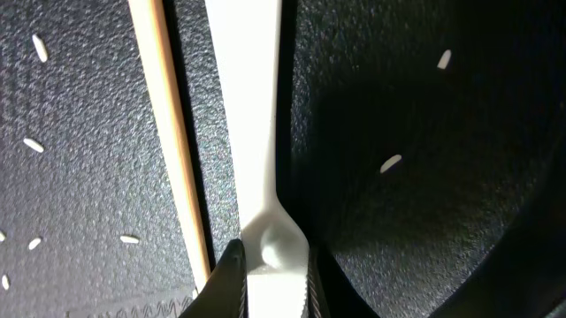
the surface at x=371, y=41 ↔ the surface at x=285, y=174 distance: 4.4 cm
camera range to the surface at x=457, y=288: 9.4 cm
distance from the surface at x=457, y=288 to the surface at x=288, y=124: 7.8 cm
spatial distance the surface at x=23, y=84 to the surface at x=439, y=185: 13.1 cm
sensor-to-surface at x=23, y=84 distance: 8.9 cm
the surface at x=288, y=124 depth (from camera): 8.2 cm
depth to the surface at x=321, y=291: 6.9 cm
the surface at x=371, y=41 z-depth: 7.3 cm
